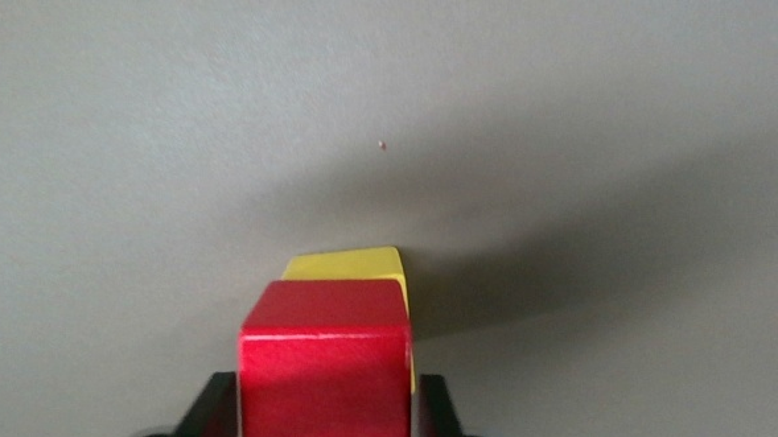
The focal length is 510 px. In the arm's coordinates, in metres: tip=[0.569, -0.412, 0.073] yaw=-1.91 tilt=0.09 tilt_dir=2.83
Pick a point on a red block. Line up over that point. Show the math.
Red block: at (324, 346)
Where the gripper would land: (327, 399)
Error right in the image ≈ 0.001 m
Error up in the image ≈ 0.028 m
Image right, in the arm's axes = (cos(yaw), sin(yaw)) = (cos(-1.91), sin(-1.91)) = (-0.333, -0.943)
Image up, in the arm's axes = (-sin(yaw), cos(yaw)) = (0.943, -0.333)
Move = error right × image right + error up × image up = 0.001 × (-0.333, -0.943) + 0.028 × (0.943, -0.333) = (0.026, -0.010) m
New position = tip + move = (0.569, -0.412) + (0.026, -0.010) = (0.595, -0.422) m
Distance to move = √(0.026² + (-0.010)²) = 0.028 m
Lined up to begin with (within 0.02 m)? 0.028 ≥ 0.02, so no
